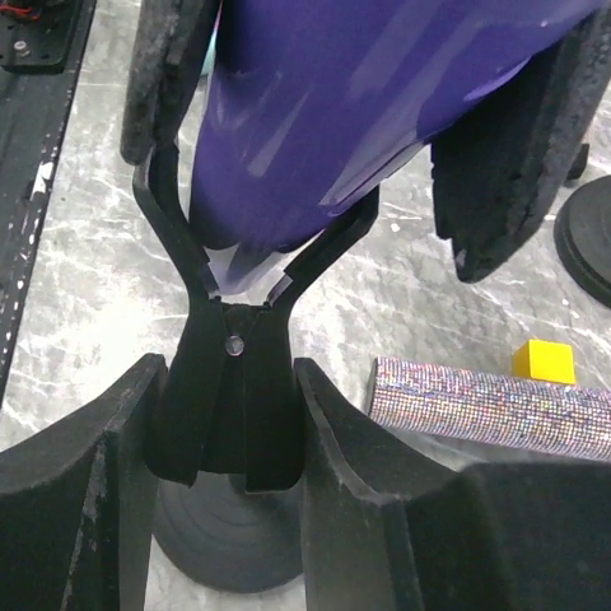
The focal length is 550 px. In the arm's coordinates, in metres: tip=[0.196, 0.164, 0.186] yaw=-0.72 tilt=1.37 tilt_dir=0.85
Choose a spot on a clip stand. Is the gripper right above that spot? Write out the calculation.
Clip stand: pixel (227, 414)
Where the gripper would land: (229, 372)
Error right in the picture: about 0.002 m
Error up in the picture: about -0.020 m
Picture right, in the arm's axes = (cos(yaw), sin(yaw)) = (cos(-0.72), sin(-0.72)) = (0.752, -0.659)
Picture up, in the arm's axes = (-sin(yaw), cos(yaw)) = (0.659, 0.752)
Move = error right * picture right + error up * picture up = 0.002 * (0.752, -0.659) + (-0.020) * (0.659, 0.752) = (-0.012, -0.016) m
Goal = tip + move = (0.196, 0.164) + (-0.012, -0.016) = (0.184, 0.148) m
Distance to move = sqrt((-0.012)^2 + (-0.016)^2) = 0.02000 m
Lined up (within 0.02 m)? 0.02000 >= 0.02, so no
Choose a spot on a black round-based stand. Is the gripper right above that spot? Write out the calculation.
Black round-based stand: pixel (227, 531)
Where the gripper would land: (229, 372)
Error right in the picture: about -0.012 m
Error up in the picture: about -0.020 m
Picture right, in the arm's axes = (cos(yaw), sin(yaw)) = (cos(-0.72), sin(-0.72)) = (0.752, -0.659)
Picture up, in the arm's axes = (-sin(yaw), cos(yaw)) = (0.659, 0.752)
Move = error right * picture right + error up * picture up = -0.012 * (0.752, -0.659) + (-0.020) * (0.659, 0.752) = (-0.022, -0.007) m
Goal = tip + move = (0.196, 0.164) + (-0.022, -0.007) = (0.174, 0.157) m
Distance to move = sqrt((-0.022)^2 + (-0.007)^2) = 0.023 m
Lined up (within 0.02 m)? 0.023 >= 0.02, so no
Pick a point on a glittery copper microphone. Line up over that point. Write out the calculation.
Glittery copper microphone: pixel (497, 410)
Where the gripper would land: (229, 372)
Error right in the picture: about 0.133 m
Error up in the picture: about 0.036 m, after correcting for the viewing angle (in raw pixels, the point is below the landing spot)
Picture right, in the arm's axes = (cos(yaw), sin(yaw)) = (cos(-0.72), sin(-0.72)) = (0.752, -0.659)
Picture up, in the arm's axes = (-sin(yaw), cos(yaw)) = (0.659, 0.752)
Move = error right * picture right + error up * picture up = 0.133 * (0.752, -0.659) + 0.036 * (0.659, 0.752) = (0.124, -0.061) m
Goal = tip + move = (0.196, 0.164) + (0.124, -0.061) = (0.320, 0.103) m
Distance to move = sqrt(0.124^2 + (-0.061)^2) = 0.138 m
Lined up to begin with (within 0.02 m)? 0.138 >= 0.02, so no
